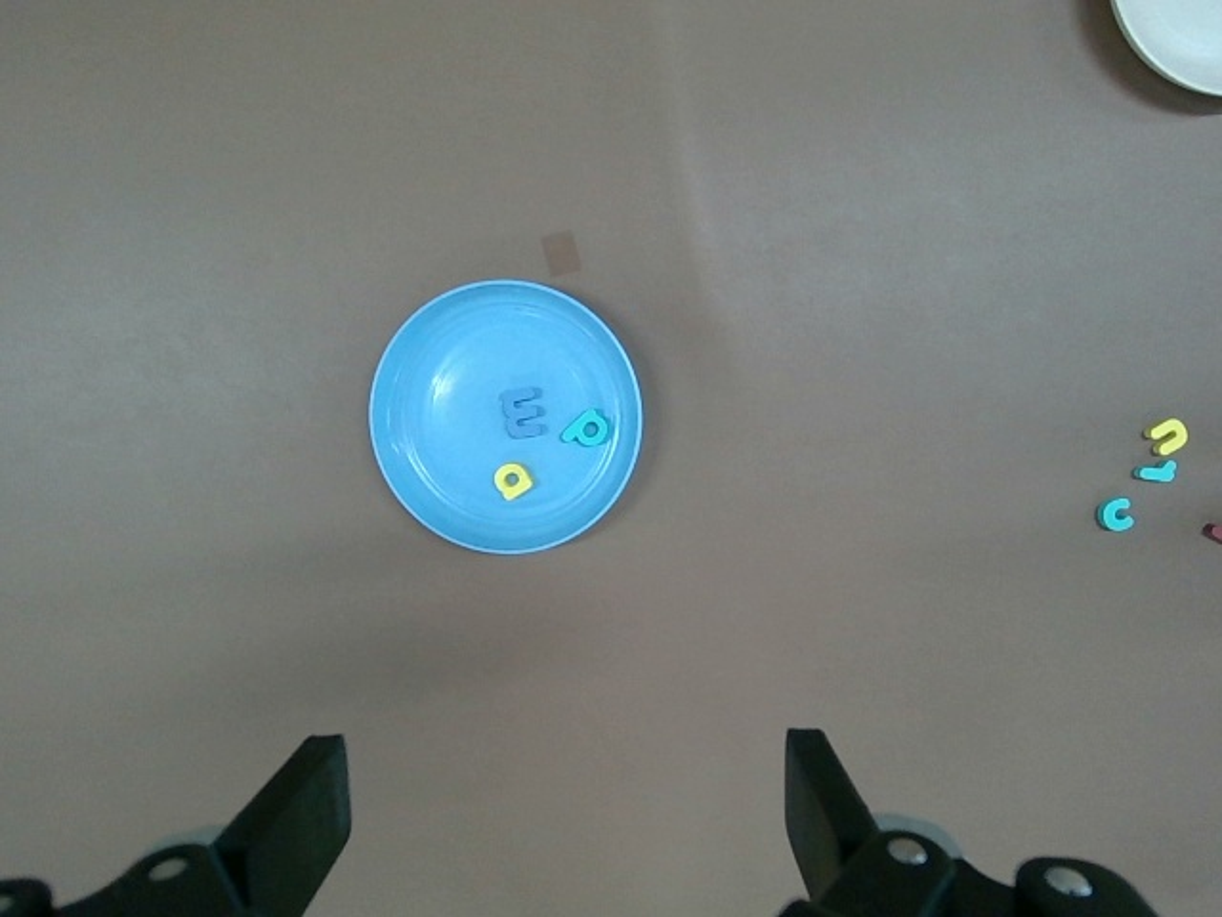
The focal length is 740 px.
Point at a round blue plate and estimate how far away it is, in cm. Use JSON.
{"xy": [430, 383], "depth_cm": 55.1}
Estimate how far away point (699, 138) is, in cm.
53.4
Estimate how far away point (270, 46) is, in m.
0.530
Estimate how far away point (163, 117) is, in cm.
53.7
